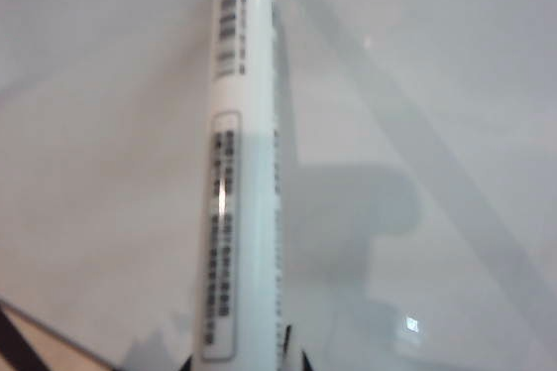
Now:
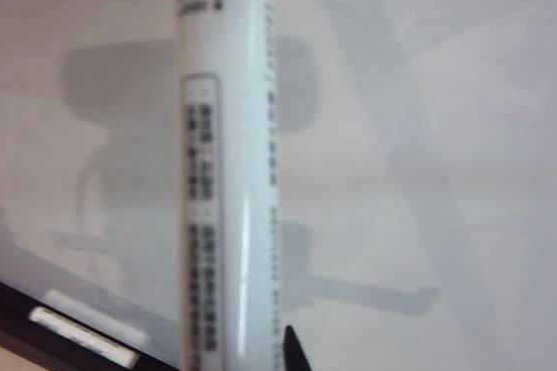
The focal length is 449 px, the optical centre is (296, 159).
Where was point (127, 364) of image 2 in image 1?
out of view
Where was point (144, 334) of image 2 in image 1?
out of view
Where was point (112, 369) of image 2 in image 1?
out of view
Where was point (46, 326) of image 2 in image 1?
out of view
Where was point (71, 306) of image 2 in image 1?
out of view
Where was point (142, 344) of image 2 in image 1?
out of view
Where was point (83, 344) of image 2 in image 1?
out of view
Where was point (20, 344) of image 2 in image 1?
out of view
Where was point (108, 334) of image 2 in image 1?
out of view
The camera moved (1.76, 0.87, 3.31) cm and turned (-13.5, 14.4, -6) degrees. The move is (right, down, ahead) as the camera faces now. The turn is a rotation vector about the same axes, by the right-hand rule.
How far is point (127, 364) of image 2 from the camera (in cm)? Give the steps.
In image 1: out of view, so can't triangulate
Depth ~ 42.7 cm
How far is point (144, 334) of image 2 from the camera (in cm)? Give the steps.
In image 1: out of view, so can't triangulate
Depth ~ 42.5 cm
